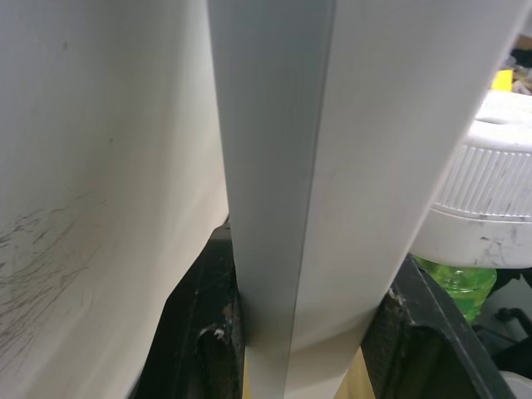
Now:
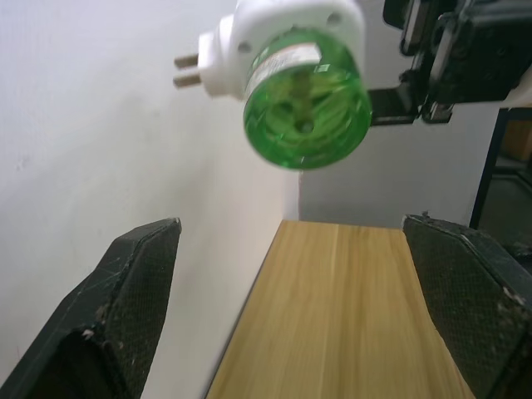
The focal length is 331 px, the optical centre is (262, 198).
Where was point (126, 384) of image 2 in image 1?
on the gripper
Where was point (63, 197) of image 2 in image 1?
[203, 96]
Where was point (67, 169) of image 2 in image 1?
[211, 74]
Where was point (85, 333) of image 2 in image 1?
on the gripper
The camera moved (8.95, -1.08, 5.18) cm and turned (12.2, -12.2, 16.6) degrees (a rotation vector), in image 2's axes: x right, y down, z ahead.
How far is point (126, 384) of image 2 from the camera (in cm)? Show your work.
Same point in image 1: it moves with the camera, so can't triangulate
Depth by eye ≈ 6.4 cm
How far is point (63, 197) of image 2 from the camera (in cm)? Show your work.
Same point in image 1: (203, 96)
Lens distortion: small
With the camera's turn undone = (203, 96) rotated by (-12.2, 12.2, -16.6) degrees = (259, 180)
Parallax in x = 259 - 63 = 196 px
Pixels from centre = 259 - 262 = -3 px
Depth = (focal length * move right - pixels from centre * move ahead) / parallax = (331 * 8.95 - (-3) * 5.18) / 196 = (2962.45 - (-15.54)) / 196 = 2977.99 / 196 = 15.2 cm
